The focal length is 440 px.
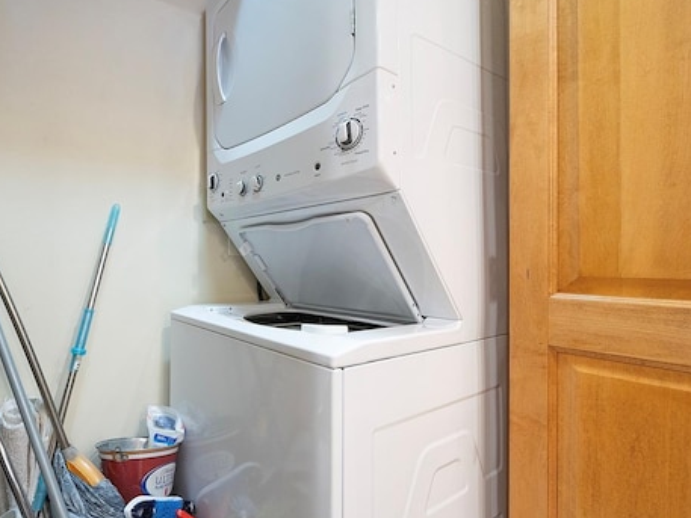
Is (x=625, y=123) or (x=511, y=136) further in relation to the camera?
(x=511, y=136)

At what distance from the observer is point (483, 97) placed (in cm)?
131

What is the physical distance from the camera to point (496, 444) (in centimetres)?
132

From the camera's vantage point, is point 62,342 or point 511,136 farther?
point 62,342

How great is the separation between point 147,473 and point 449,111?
1492 millimetres

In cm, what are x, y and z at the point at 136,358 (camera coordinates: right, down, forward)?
(-83, 40, 177)

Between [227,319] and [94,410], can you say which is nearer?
[227,319]

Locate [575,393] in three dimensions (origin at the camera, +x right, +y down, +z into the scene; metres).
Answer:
(0.54, 0.32, 1.05)

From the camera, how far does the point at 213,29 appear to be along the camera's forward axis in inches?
70.6

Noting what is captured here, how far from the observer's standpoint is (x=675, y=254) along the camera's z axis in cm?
90

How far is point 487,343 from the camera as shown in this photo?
129 cm

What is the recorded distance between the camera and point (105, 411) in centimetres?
171

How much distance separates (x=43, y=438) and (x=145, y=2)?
5.45 ft

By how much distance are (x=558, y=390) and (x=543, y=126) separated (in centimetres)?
64

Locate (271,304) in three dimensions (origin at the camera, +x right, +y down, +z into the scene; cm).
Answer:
(-32, 20, 194)

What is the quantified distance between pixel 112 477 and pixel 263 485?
720 mm

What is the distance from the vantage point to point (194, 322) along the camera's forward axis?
57.5 inches

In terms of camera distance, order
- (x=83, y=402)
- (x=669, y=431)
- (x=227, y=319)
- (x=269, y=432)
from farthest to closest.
(x=83, y=402)
(x=227, y=319)
(x=269, y=432)
(x=669, y=431)

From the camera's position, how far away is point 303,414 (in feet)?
3.21

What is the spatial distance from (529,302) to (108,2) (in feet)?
6.14

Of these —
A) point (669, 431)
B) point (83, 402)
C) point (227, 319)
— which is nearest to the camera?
point (669, 431)

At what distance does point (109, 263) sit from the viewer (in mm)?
1717

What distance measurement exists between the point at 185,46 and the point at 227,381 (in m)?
1.44
